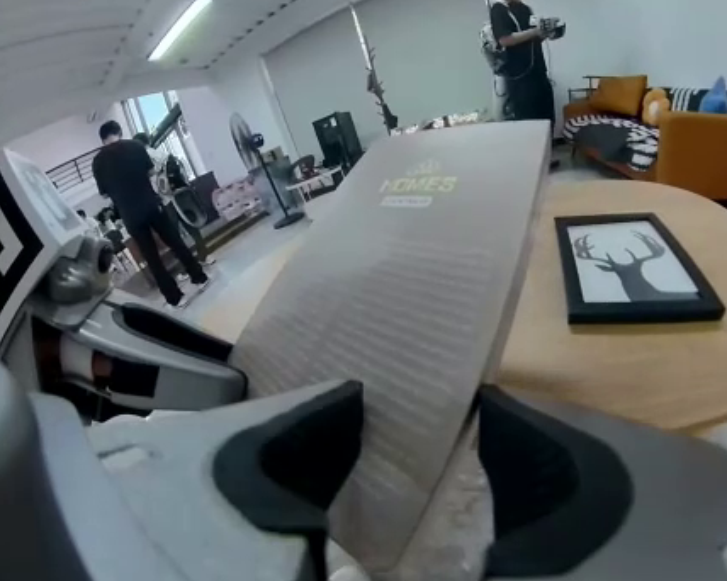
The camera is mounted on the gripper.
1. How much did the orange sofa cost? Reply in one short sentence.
I can't tell the sofa's price from the photo.
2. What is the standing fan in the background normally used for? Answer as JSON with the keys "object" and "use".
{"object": "standing fan", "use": "moving air to cool people or a room"}
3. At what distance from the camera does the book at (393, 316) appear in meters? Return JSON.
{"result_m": 0.12}
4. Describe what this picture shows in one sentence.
A gripper is at a large grey book-like object above a round wooden table with a framed deer picture on it, in a bright room with people standing in the background.
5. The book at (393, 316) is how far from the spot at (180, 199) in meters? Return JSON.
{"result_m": 3.44}
